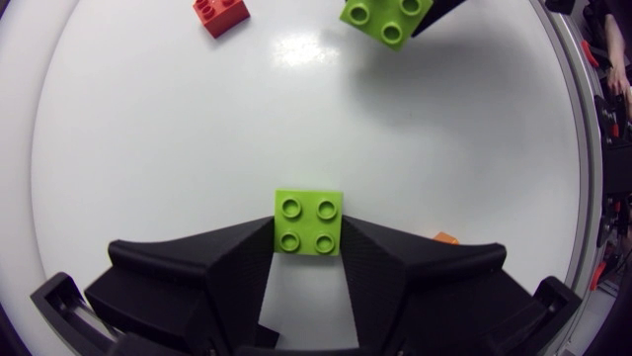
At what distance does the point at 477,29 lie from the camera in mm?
117

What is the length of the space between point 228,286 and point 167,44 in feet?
0.603

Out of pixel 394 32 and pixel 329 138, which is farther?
pixel 329 138

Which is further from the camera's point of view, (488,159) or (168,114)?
(168,114)

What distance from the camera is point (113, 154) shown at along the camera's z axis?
0.138 meters

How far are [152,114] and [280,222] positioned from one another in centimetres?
12.4

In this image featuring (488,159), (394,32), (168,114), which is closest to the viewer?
(394,32)

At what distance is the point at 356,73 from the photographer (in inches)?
4.85

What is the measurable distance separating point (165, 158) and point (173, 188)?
0.021 meters

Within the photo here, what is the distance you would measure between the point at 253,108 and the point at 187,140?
4.9 cm

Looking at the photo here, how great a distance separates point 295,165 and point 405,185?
6.2 cm

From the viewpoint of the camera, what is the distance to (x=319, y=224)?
0.103 metres

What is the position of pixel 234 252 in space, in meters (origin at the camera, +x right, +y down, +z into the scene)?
(-0.019, 0.024, 0.054)

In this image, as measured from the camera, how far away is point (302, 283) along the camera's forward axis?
11.7 centimetres

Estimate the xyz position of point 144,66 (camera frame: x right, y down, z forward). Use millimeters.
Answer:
(-136, -79, 141)

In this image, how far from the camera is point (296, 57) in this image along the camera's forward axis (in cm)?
12.8

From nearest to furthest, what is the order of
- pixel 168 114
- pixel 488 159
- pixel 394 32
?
1. pixel 394 32
2. pixel 488 159
3. pixel 168 114

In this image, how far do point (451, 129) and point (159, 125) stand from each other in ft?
0.638

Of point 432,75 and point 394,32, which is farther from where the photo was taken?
point 432,75

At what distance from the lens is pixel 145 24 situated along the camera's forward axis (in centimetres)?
14.7

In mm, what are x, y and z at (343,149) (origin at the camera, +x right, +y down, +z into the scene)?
(21, -6, 121)

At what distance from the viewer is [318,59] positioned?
0.126 meters

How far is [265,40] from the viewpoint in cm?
13.1
